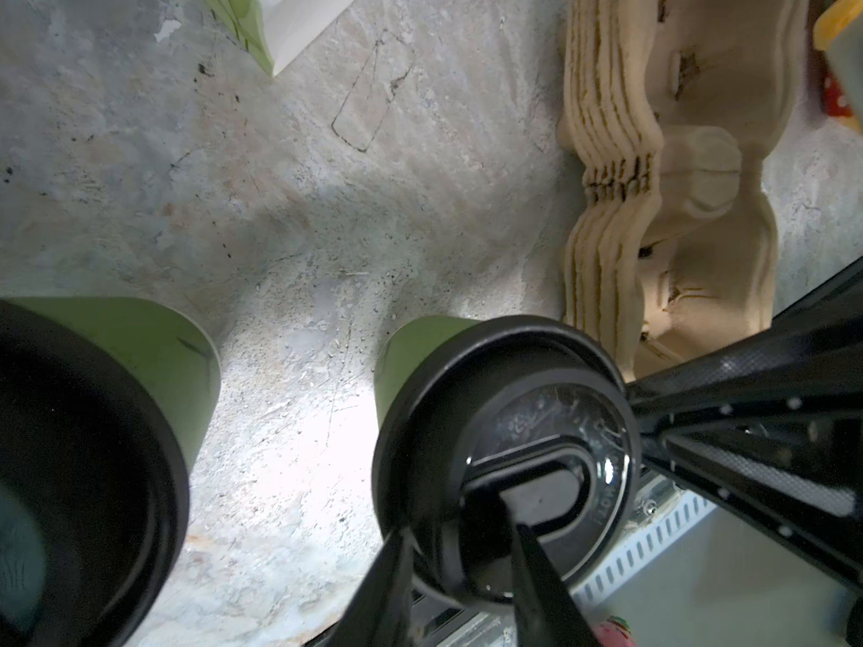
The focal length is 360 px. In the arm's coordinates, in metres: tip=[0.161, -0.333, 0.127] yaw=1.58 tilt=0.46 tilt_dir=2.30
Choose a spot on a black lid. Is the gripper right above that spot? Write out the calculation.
Black lid: pixel (67, 461)
Going straight down, the gripper lands at: (457, 543)
Error right in the picture ~ -0.075 m
Error up in the picture ~ 0.034 m
Picture right, in the arm's axes = (cos(yaw), sin(yaw)) = (cos(1.58), sin(1.58)) = (-0.009, 1.000)
Picture up, in the arm's axes = (-sin(yaw), cos(yaw)) = (-1.000, -0.009)
Move = error right * picture right + error up * picture up = -0.075 * (-0.009, 1.000) + 0.034 * (-1.000, -0.009) = (-0.033, -0.075) m
Target = tip + move = (0.161, -0.333) + (-0.033, -0.075) = (0.128, -0.408) m
Distance to move = sqrt((-0.033)**2 + (-0.075)**2) = 0.082 m
Lined up (within 0.02 m)? 0.082 >= 0.02, so no
